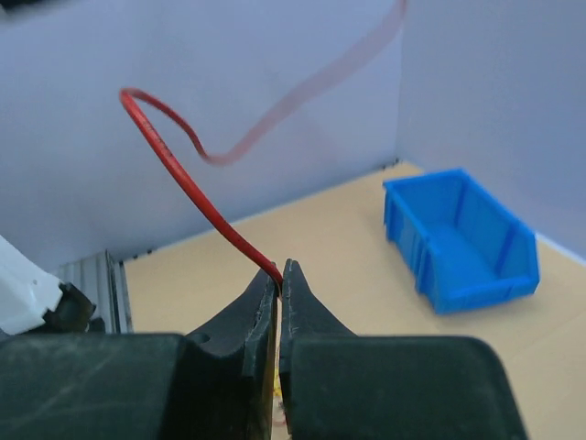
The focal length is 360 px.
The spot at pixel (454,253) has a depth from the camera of 24.9 in.
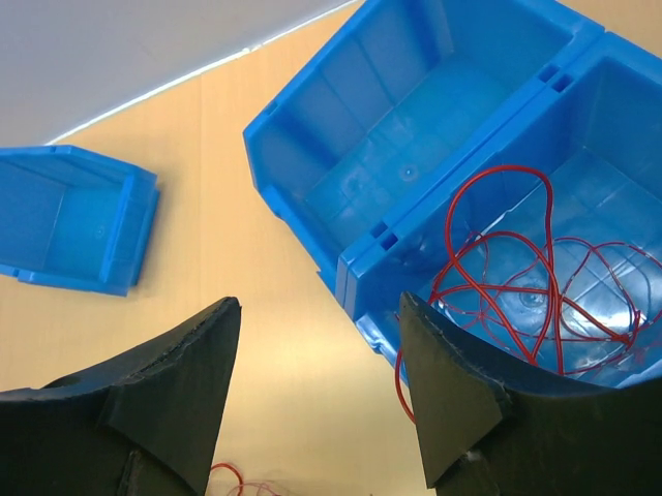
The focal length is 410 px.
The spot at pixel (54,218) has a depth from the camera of 23.7 in.
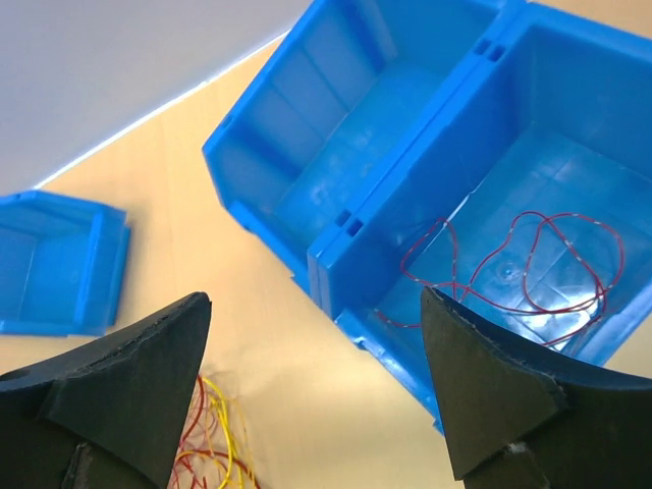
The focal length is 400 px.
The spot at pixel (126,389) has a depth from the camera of 3.4 in.
